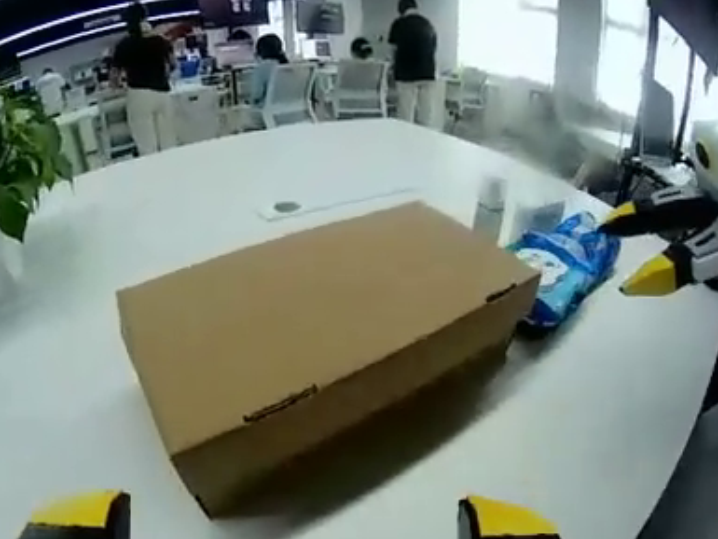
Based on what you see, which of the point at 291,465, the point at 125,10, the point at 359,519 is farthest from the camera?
the point at 125,10

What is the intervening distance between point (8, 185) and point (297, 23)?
350.5cm

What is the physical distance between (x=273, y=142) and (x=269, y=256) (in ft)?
2.439

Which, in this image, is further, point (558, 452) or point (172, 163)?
point (172, 163)

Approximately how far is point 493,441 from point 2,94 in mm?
688

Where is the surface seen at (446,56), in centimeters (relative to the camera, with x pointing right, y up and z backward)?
(126.8, 287.1, -467.5)

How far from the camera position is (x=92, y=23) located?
4.110 meters

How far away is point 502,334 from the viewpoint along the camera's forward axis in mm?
306

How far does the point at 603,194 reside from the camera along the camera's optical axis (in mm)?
2040

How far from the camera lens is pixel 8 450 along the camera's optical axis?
0.203 metres

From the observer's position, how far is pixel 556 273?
39.7 centimetres

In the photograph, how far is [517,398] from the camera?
0.307 m

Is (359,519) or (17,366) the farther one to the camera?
(17,366)

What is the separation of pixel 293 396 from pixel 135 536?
0.499 ft

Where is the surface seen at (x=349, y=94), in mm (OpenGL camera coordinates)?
(-34, 1509, -3150)

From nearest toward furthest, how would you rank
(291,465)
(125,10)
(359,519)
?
(359,519) → (291,465) → (125,10)

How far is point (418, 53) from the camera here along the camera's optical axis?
10.265 feet

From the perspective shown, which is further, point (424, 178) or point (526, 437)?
point (424, 178)

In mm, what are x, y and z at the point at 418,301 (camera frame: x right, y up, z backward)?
(40, -20, -257)

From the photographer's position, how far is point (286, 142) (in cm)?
95.3

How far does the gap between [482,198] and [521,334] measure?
16.0 cm

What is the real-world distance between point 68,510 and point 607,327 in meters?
0.503

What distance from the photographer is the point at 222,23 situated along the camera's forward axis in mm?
2567
